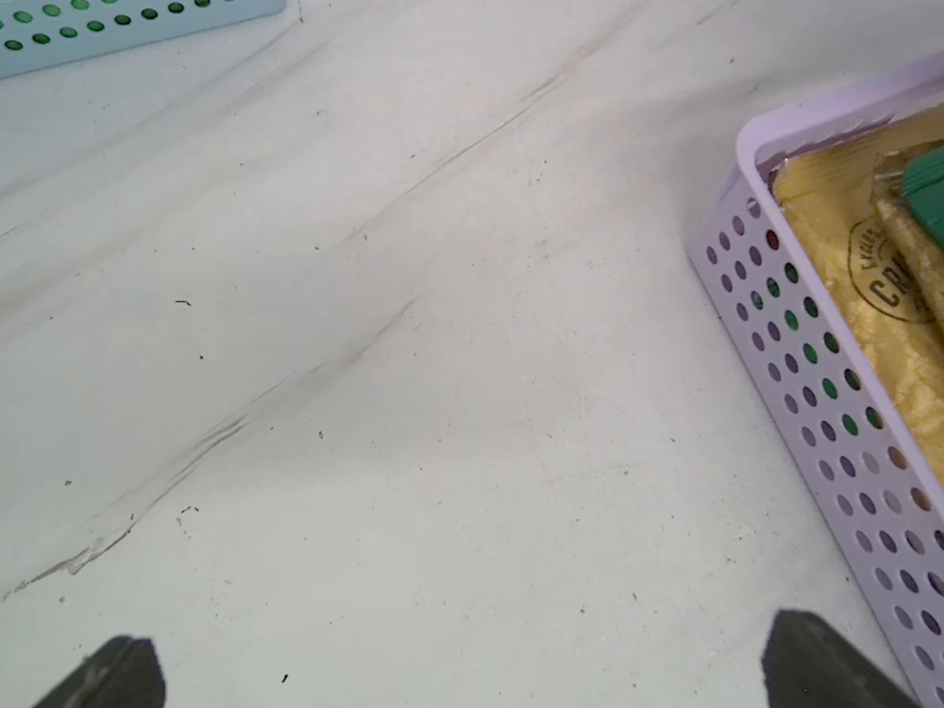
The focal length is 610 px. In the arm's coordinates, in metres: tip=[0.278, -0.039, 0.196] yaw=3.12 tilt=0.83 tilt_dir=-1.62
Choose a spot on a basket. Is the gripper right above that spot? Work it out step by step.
Basket: at (769, 330)
Where the gripper would land: (404, 590)
Offset right in the picture ≈ 0.158 m
Offset up in the picture ≈ 0.099 m
Picture right, in the arm's axes = (cos(yaw), sin(yaw)) = (cos(3.12), sin(3.12)) = (-1.000, 0.022)
Picture up, in the arm's axes = (-sin(yaw), cos(yaw)) = (-0.022, -1.000)
Move = offset right × picture right + offset up × picture up = 0.158 × (-1.000, 0.022) + 0.099 × (-0.022, -1.000) = (-0.160, -0.096) m
Goal = tip + move = (0.278, -0.039) + (-0.160, -0.096) = (0.118, -0.135) m
Length of the move = √((-0.160)² + (-0.096)²) = 0.187 m
Lined up (within 0.02 m)? 0.187 ≥ 0.02, so no
